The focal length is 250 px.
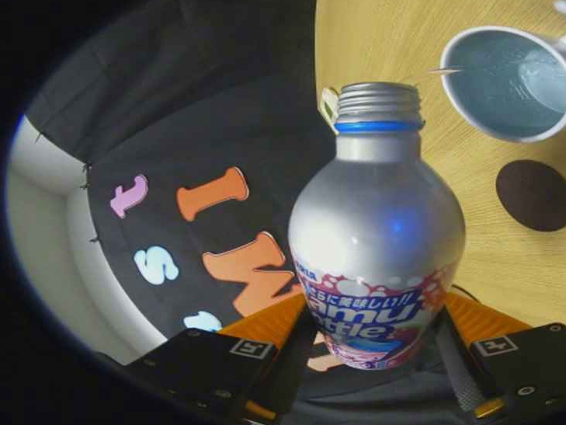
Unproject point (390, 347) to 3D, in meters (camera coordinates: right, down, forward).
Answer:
(0.044, 0.074, 0.096)

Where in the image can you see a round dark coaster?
[535,195]

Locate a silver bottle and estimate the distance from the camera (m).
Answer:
(377,217), 0.069 m

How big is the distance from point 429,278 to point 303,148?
25.36 inches

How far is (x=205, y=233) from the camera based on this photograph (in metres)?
0.693

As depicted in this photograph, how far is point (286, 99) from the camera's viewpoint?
0.664 m

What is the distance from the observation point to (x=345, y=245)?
0.073 metres

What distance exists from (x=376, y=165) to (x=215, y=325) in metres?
0.789

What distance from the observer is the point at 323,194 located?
0.082 m

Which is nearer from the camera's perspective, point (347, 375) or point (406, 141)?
point (406, 141)

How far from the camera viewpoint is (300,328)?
0.358 ft

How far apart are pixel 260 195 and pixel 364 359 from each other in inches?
23.68

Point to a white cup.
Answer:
[522,82]

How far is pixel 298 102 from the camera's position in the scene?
2.179 ft

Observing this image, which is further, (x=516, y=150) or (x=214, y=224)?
(x=214, y=224)

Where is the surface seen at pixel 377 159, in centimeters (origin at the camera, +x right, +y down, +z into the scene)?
(2.9, -1.9, 7.4)

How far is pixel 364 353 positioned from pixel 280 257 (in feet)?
1.919

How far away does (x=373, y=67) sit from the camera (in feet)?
0.878

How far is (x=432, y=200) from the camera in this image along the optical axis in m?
0.069

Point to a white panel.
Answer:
(46,226)
